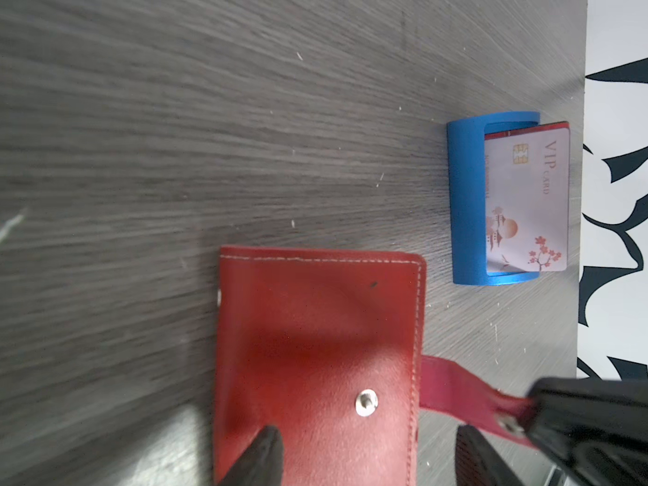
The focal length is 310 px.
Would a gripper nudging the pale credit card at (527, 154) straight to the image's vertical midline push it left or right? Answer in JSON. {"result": "left"}
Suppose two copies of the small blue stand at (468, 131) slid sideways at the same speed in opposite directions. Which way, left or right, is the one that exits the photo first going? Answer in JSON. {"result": "right"}
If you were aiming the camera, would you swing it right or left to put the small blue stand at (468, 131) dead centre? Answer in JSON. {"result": "right"}
